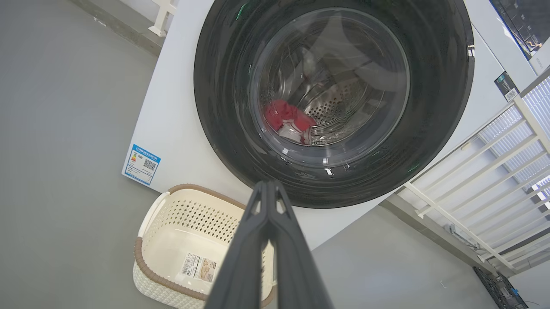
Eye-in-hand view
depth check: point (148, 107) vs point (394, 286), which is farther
Looks like point (394, 286).
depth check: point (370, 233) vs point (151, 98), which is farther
Looks like point (370, 233).
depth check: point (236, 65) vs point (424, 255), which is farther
Looks like point (424, 255).
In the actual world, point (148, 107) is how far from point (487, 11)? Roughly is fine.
Looks like 0.61 meters.
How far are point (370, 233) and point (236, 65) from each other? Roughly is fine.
Best guess: 1.08 meters.
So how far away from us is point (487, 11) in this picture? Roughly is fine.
Roughly 0.31 meters.
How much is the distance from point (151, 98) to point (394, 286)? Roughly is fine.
Around 1.14 meters, point to point.
